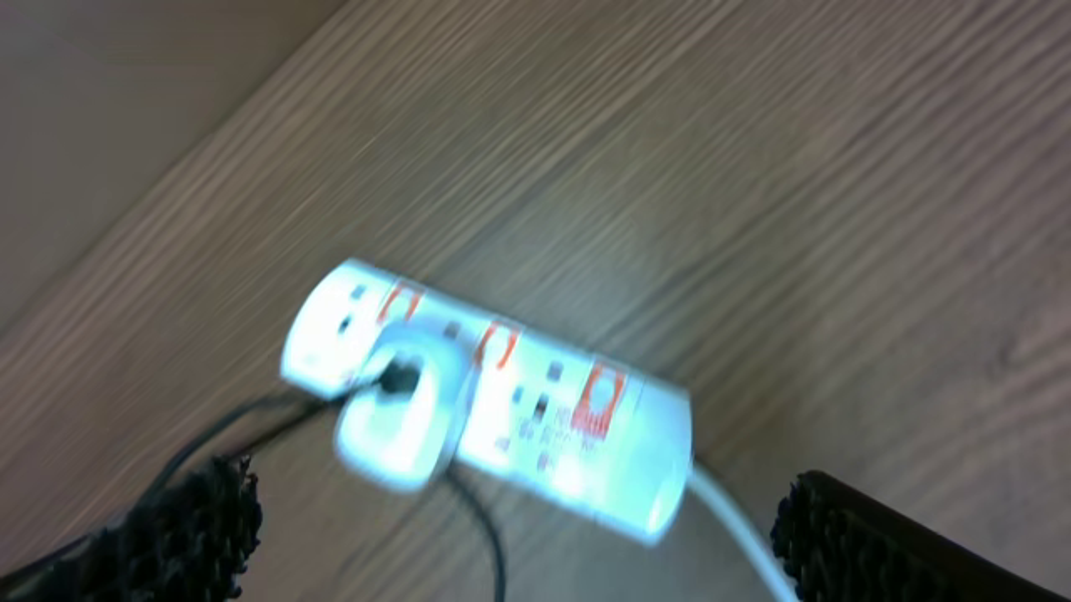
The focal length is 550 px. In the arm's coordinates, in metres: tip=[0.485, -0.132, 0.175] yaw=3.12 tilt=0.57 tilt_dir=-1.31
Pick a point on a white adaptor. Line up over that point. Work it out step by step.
White adaptor: at (529, 408)
Going straight down, the gripper lands at: (590, 416)
Error right in the picture ≈ -0.028 m
Error up in the picture ≈ 0.002 m
Picture right, in the arm's axes = (cos(yaw), sin(yaw)) = (cos(3.12), sin(3.12)) = (-1.000, 0.022)
Picture up, in the arm's axes = (-sin(yaw), cos(yaw)) = (-0.022, -1.000)
Move = error right × picture right + error up × picture up = -0.028 × (-1.000, 0.022) + 0.002 × (-0.022, -1.000) = (0.028, -0.003) m
New position = tip + move = (0.485, -0.132) + (0.028, -0.003) = (0.513, -0.135) m
Length of the move = √(0.028² + (-0.003)²) = 0.028 m
Lined up before moving (within 0.02 m)? 0.028 ≥ 0.02, so no
